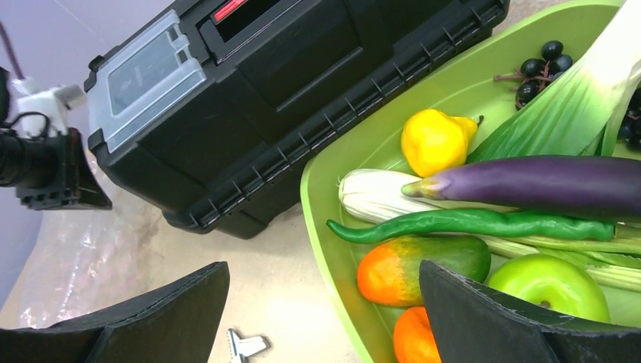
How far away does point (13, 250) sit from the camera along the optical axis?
60.4 cm

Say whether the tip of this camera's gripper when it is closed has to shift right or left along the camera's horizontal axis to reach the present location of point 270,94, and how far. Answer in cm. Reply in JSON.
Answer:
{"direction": "left", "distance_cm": 4.5}

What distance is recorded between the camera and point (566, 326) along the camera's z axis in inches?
2.64

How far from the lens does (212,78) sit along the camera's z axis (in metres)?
0.258

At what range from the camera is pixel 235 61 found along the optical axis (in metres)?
0.256

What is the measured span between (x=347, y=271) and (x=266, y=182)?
11.7 cm

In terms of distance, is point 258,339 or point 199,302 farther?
point 258,339

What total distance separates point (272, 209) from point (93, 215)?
1.303ft

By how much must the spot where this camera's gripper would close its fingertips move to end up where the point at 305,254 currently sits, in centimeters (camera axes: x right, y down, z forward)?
(-2.3, 4.7, 24.8)

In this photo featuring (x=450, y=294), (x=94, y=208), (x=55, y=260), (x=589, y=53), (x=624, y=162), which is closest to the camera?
(x=450, y=294)

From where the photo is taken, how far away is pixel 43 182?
38.9 centimetres

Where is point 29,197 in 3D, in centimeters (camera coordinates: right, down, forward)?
(-36.6, 1.5, 40.0)

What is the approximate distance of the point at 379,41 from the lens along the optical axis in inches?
11.21

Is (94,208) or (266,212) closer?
(266,212)

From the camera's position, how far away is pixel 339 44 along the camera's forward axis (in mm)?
274

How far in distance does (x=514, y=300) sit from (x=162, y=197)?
29.2cm

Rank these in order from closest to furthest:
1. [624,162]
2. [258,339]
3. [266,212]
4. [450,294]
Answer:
[450,294], [624,162], [258,339], [266,212]

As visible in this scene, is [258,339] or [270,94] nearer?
[270,94]

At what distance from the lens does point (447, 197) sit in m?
0.293

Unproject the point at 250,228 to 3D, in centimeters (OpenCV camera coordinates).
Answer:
(-9.3, 5.3, 40.5)

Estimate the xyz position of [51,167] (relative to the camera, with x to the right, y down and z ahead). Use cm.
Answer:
(-33.1, -2.2, 39.0)

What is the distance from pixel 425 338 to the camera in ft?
0.804

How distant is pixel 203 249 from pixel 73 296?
256 mm

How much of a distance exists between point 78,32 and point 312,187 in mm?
705

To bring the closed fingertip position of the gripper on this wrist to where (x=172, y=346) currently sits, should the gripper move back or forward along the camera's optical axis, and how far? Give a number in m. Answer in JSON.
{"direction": "back", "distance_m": 0.053}

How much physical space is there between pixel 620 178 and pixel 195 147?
32.9cm

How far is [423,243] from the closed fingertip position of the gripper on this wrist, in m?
0.176
